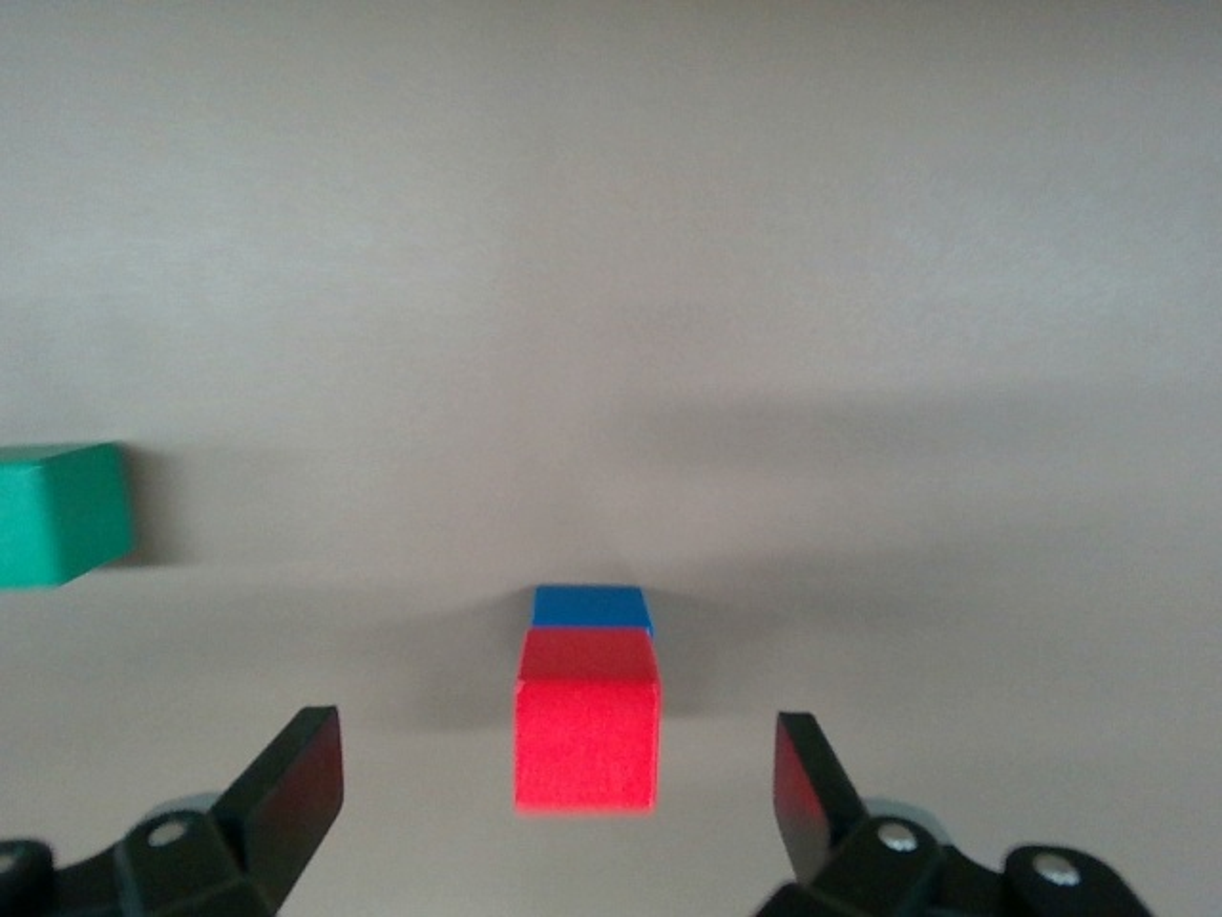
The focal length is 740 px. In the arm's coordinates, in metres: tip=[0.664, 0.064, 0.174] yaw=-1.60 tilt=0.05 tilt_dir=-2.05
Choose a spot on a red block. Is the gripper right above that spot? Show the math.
Red block: pixel (587, 715)
Where the gripper would land: (570, 537)
Error right in the image ≈ 0.005 m
Error up in the image ≈ -0.046 m
Image right, in the arm's axes = (cos(yaw), sin(yaw)) = (cos(-1.60), sin(-1.60)) = (-0.029, -1.000)
Image up, in the arm's axes = (-sin(yaw), cos(yaw)) = (1.000, -0.029)
Move = error right × image right + error up × image up = 0.005 × (-0.029, -1.000) + (-0.046) × (1.000, -0.029) = (-0.046, -0.004) m
New position = tip + move = (0.664, 0.064) + (-0.046, -0.004) = (0.618, 0.060) m
Distance to move = √((-0.046)² + (-0.004)²) = 0.046 m
Lined up (within 0.02 m)? 0.046 ≥ 0.02, so no
